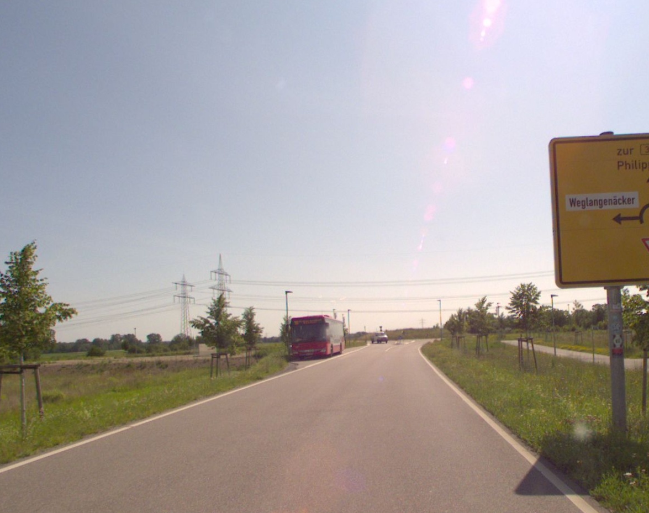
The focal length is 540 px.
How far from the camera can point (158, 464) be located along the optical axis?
6.40 metres

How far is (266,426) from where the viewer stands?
29.5 feet

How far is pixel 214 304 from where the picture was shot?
24.2m

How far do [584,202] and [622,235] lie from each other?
0.81m

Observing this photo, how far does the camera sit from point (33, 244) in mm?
12173

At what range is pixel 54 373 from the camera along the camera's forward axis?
72113mm

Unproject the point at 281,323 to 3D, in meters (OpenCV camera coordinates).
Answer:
(-3.80, 6.43, 52.30)

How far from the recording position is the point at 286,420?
9.43 meters

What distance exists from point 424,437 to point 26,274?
8.93m

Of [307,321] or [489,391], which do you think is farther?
[307,321]

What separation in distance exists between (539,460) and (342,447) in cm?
259

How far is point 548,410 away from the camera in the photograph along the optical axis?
848 centimetres

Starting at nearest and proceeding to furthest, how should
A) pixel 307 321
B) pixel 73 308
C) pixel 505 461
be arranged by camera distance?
pixel 505 461, pixel 73 308, pixel 307 321

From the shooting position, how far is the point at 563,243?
841 cm

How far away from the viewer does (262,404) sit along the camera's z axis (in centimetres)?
1195

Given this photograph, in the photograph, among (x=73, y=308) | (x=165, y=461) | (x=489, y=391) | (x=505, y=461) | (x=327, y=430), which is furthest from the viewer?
(x=73, y=308)

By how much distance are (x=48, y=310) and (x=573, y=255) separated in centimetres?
1057

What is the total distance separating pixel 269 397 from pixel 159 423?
4.05 metres

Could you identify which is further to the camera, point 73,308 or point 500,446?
point 73,308

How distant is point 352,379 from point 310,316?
1947 centimetres

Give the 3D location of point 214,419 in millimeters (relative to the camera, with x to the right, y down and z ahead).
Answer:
(-1990, 3012, 9985)

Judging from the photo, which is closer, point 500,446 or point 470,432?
point 500,446

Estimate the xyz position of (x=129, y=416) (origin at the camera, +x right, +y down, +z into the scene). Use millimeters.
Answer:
(-3849, 3201, 11026)
